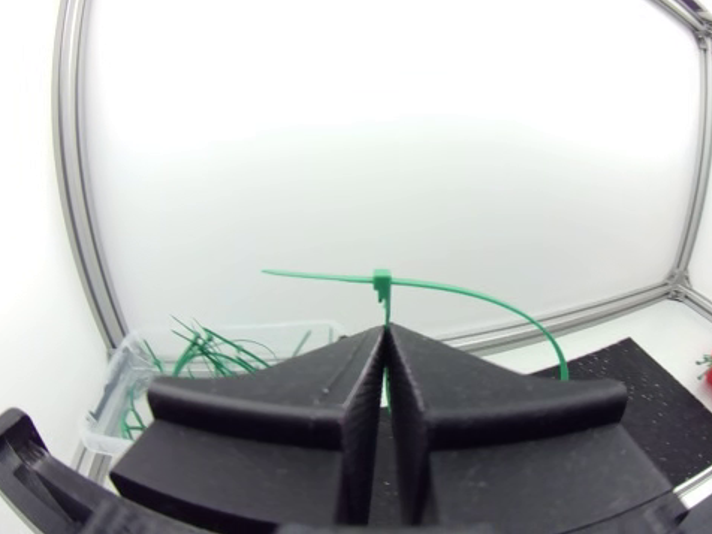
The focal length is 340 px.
[INFO] closer: the spot at x=320, y=38 or the spot at x=240, y=163: The spot at x=320, y=38.
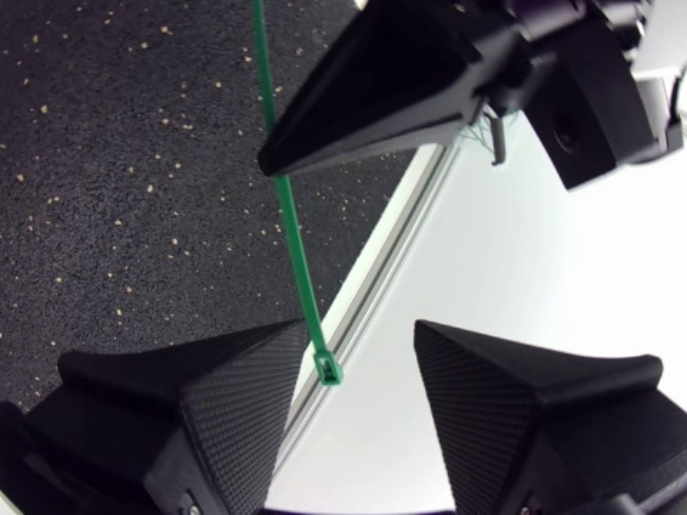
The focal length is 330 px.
[INFO] closer: the spot at x=428, y=472 or the spot at x=322, y=122: The spot at x=322, y=122.
